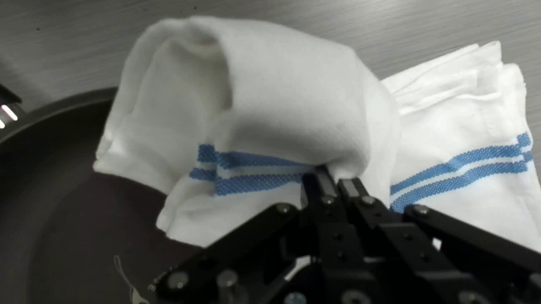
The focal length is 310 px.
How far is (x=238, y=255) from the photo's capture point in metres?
0.094

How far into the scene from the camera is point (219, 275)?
8.6cm

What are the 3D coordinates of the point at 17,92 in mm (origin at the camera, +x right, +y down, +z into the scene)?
(-170, -41, 208)

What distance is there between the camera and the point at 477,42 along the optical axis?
22.6 centimetres

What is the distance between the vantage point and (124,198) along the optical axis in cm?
22.0

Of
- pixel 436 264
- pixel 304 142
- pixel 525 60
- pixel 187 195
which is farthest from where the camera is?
pixel 525 60

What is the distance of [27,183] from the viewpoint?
206mm

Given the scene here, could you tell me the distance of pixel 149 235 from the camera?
0.225m

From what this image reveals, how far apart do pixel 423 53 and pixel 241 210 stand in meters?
0.172

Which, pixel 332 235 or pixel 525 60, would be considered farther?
pixel 525 60

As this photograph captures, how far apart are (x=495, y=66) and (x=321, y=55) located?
0.492 ft

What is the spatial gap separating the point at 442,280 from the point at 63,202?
235mm

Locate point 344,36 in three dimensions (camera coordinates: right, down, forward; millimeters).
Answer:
(51, -83, 219)

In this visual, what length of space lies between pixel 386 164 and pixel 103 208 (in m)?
0.191

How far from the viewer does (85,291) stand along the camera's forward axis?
22.6cm

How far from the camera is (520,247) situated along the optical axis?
0.103m

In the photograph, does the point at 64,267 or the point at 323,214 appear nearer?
the point at 323,214

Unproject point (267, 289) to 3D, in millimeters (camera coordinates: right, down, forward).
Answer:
(-1, 49, 111)

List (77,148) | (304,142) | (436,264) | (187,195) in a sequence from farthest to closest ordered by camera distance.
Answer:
(77,148) → (187,195) → (304,142) → (436,264)

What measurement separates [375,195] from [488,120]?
115mm

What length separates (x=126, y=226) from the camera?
0.733ft

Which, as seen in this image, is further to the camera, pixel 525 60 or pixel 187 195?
pixel 525 60

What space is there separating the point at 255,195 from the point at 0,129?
14.2cm
